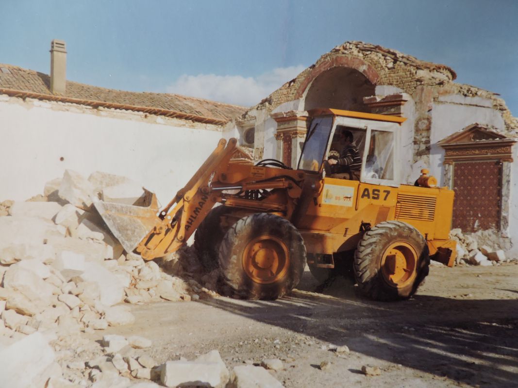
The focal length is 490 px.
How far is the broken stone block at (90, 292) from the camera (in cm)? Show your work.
Edge pixels: (89, 282), (90, 305)
Real size ≈ 26.9 cm
Size in the image = √((90 − 89)² + (305 − 282)²) = 23 px
Depth = focal length × real size ÷ size in the image = 490 × 26.9 ÷ 23 = 573.1 cm
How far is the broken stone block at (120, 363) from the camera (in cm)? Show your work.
Edge pixels: (114, 354), (126, 371)
Real size ≈ 17.0 cm
Size in the image = √((126 − 114)² + (371 − 354)²) = 21 px
Depth = focal length × real size ÷ size in the image = 490 × 17.0 ÷ 21 = 396.7 cm
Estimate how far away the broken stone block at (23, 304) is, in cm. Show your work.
Edge pixels: (6, 298), (40, 311)
Real size ≈ 36.0 cm
Size in the image = √((40 − 6)² + (311 − 298)²) = 36 px
Depth = focal length × real size ÷ size in the image = 490 × 36.0 ÷ 36 = 490.0 cm
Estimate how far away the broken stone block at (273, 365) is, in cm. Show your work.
Edge pixels: (260, 364), (284, 364)
Real size ≈ 19.7 cm
Size in the image = 284 − 260 = 24 px
Depth = focal length × real size ÷ size in the image = 490 × 19.7 ÷ 24 = 402.2 cm
